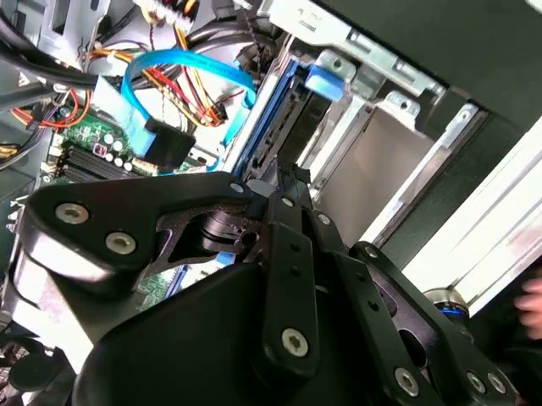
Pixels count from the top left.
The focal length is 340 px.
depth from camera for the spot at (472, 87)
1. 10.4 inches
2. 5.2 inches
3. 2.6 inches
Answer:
2
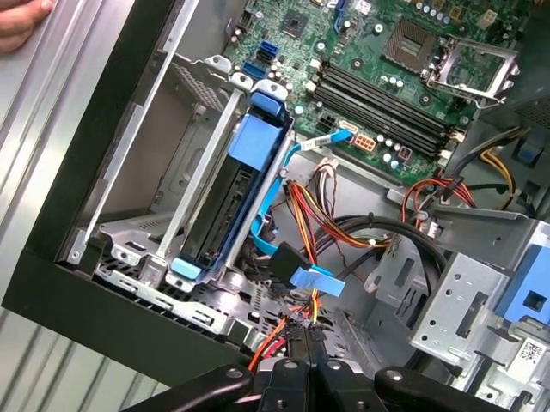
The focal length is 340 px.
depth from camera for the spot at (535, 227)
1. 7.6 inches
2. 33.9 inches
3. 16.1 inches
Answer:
1
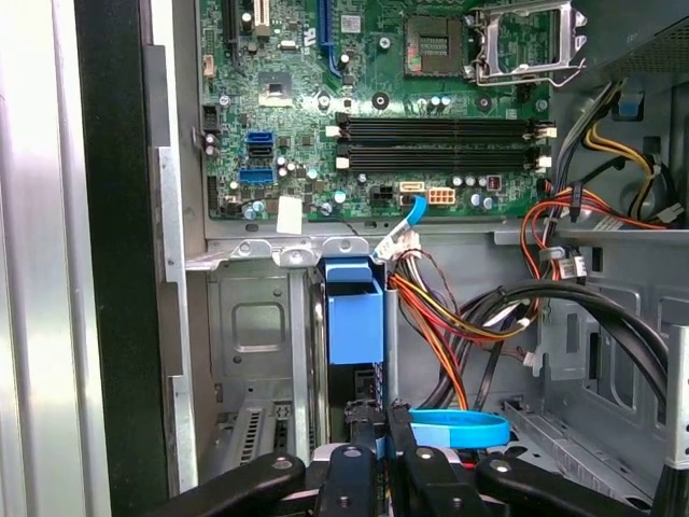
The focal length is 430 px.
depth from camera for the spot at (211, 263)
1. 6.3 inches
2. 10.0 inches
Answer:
1
